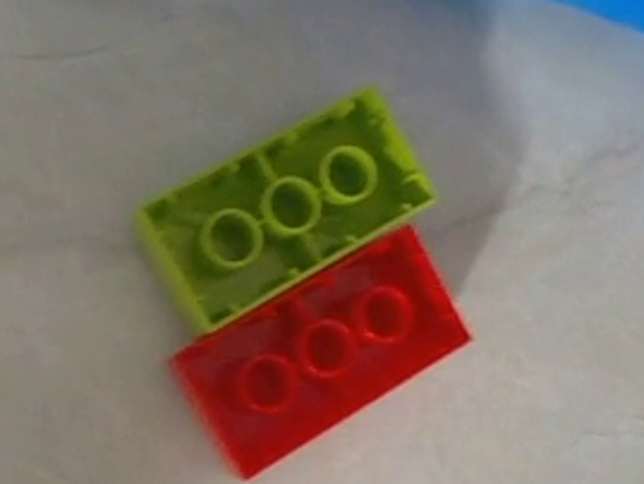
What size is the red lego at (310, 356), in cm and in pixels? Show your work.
Physical size ≈ 6.5 cm
Opposite edges: (204, 420), (438, 280)
Apparent size = √((438 - 204)² + (420 - 280)²) = 273 px
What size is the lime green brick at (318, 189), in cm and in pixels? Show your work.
Physical size ≈ 6.6 cm
Opposite edges: (163, 276), (406, 141)
Apparent size = √((406 - 163)² + (276 - 141)²) = 278 px
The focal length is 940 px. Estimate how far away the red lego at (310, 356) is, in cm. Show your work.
Distance = focal length × physical size / apparent size = 940 × 6.5 / 273 = 22.4 cm
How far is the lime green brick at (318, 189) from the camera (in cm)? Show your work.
Distance = focal length × physical size / apparent size = 940 × 6.6 / 278 = 22.3 cm
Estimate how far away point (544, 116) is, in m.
0.260
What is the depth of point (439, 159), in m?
0.250
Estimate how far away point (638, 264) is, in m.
0.265
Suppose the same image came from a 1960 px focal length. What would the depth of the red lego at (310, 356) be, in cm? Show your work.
Distance = focal length × physical size / apparent size = 1960 × 6.5 / 273 = 46.7 cm
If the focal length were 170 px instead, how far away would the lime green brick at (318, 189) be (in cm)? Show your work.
Distance = focal length × physical size / apparent size = 170 × 6.6 / 278 = 4.0 cm
